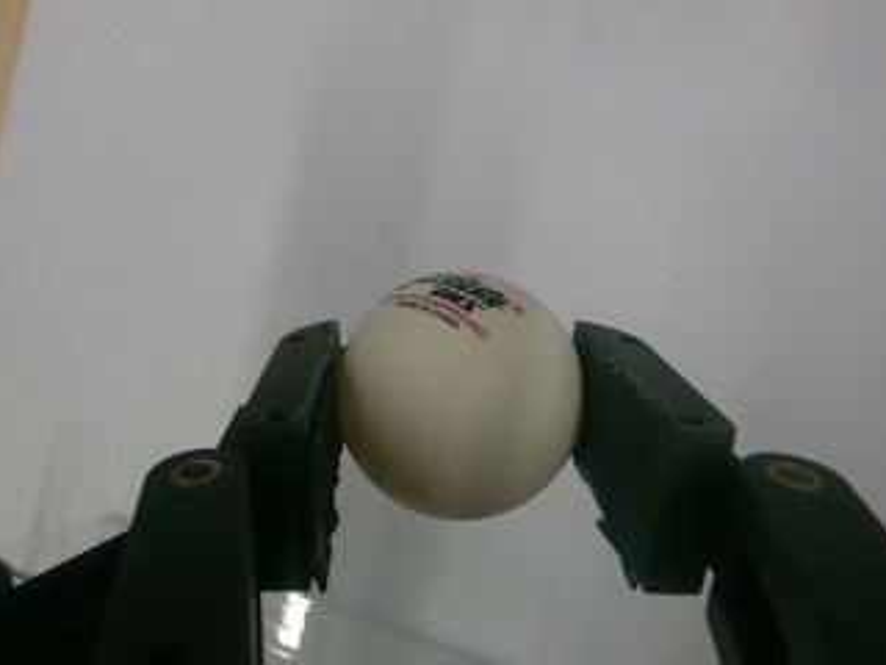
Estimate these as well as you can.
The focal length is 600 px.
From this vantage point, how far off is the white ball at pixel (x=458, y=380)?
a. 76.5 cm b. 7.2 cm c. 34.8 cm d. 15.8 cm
b

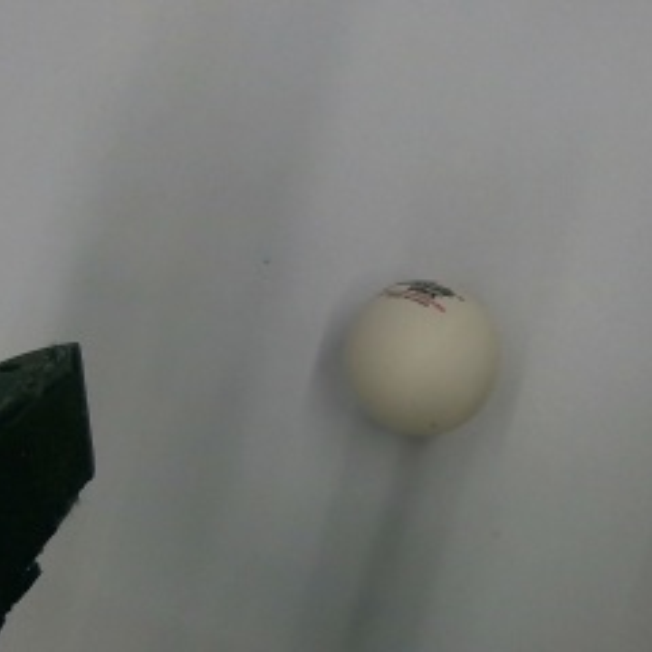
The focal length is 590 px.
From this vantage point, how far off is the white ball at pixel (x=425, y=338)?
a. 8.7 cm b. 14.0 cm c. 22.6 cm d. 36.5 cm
b

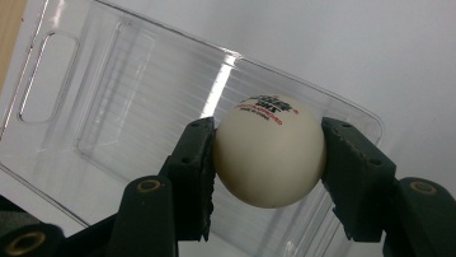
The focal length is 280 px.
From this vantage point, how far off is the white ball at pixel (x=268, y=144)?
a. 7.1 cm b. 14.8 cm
a

